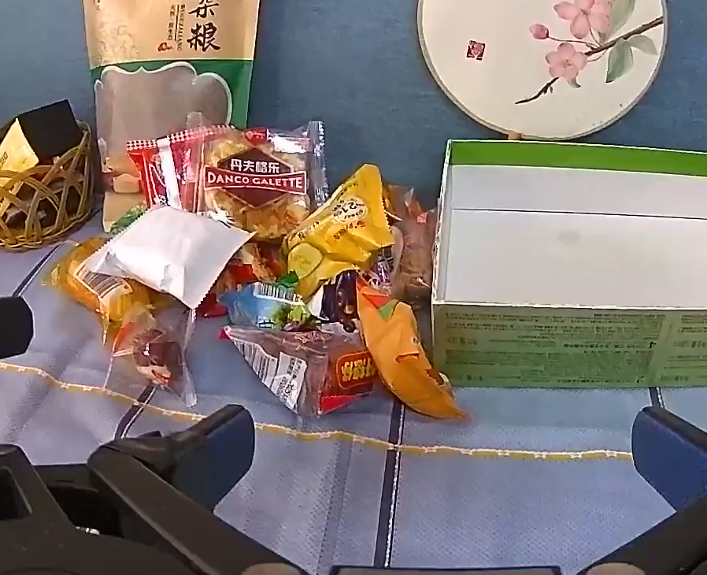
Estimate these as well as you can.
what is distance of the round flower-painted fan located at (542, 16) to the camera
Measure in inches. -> 16.0 inches.
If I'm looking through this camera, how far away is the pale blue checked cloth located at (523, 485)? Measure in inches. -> 11.3 inches.
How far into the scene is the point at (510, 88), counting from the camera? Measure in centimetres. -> 44.4 centimetres.
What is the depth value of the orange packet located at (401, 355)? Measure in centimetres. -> 30.8 centimetres.
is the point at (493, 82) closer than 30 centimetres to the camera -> No.
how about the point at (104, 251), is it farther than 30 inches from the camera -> No.
